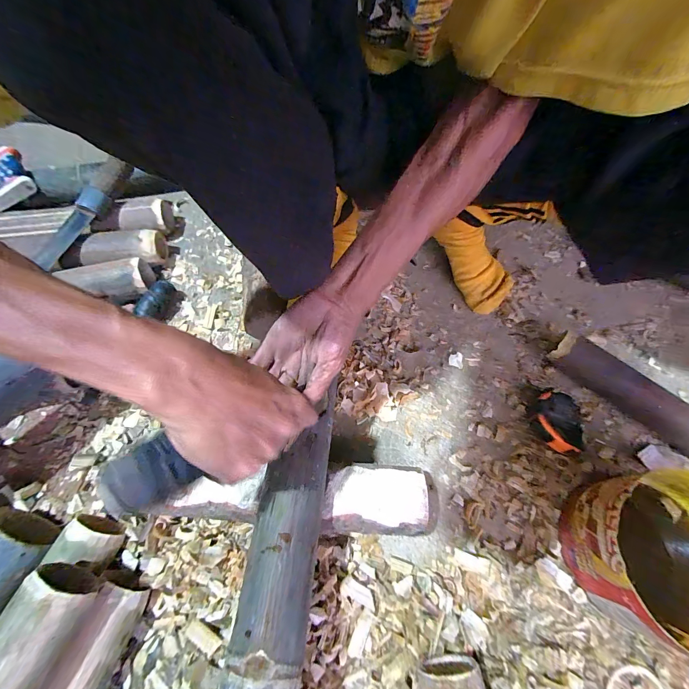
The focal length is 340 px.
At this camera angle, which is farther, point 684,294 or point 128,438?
point 684,294

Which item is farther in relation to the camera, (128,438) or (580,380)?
(580,380)

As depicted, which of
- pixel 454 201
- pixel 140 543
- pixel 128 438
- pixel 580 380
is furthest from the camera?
pixel 580 380

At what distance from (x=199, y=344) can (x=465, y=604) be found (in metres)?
0.372

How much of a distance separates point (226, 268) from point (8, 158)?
0.399 m

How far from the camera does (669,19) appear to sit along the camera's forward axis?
176 mm

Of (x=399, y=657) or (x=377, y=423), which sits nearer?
(x=399, y=657)

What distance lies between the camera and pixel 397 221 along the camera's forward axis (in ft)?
0.990

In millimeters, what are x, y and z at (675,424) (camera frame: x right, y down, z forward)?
(406, 98, 411)

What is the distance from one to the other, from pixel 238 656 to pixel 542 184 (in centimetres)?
52.1

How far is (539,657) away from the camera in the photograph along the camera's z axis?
32.0 cm

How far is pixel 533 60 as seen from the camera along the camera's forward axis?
222 millimetres

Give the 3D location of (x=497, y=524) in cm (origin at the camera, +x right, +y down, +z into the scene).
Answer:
(17.7, 20.8, 38.8)

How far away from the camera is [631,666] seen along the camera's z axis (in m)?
0.314

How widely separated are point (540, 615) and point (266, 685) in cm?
27.7

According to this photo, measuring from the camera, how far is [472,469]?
16.35 inches

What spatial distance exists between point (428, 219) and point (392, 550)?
353 millimetres

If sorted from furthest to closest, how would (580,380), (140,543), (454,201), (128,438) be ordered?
(580,380)
(128,438)
(140,543)
(454,201)

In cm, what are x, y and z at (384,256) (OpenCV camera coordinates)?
(3.7, -8.1, 30.8)

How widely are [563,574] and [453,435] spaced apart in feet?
0.568

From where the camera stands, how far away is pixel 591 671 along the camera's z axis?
1.039 ft

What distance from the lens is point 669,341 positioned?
50.5 centimetres

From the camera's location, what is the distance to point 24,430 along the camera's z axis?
1.413 feet
